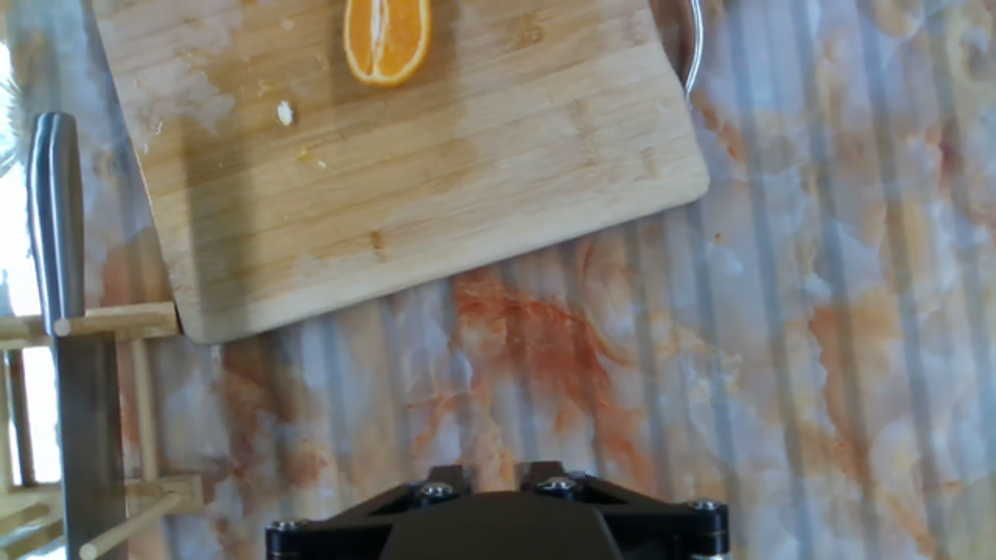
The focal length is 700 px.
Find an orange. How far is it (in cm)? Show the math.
Location: (385, 55)
Opposite edges: (344, 42), (428, 42)
Apparent span = 428 - 344 = 84 px
True span ≈ 4.9 cm
Depth = focal length * true span / apparent span = 700 * 4.9 / 84 = 40.8 cm
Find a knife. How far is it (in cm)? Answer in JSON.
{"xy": [81, 352], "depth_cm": 38.7}
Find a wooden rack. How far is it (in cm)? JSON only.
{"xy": [164, 497], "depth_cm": 43.7}
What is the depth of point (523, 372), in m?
0.45
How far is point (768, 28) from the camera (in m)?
0.44
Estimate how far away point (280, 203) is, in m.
0.43
